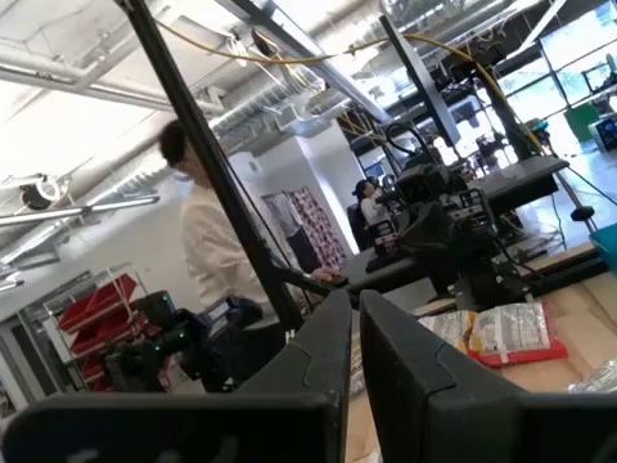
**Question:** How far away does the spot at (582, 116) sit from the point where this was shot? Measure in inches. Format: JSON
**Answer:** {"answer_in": 167.9}

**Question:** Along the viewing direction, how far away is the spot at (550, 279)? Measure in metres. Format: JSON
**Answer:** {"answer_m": 0.671}

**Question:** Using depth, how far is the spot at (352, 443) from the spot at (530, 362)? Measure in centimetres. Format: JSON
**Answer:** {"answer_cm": 24.5}

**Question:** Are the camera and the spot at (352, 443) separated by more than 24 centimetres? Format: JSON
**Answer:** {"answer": true}

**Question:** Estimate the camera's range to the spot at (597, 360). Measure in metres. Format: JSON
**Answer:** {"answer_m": 0.450}

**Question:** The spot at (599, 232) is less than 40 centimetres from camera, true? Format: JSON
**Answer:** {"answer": false}

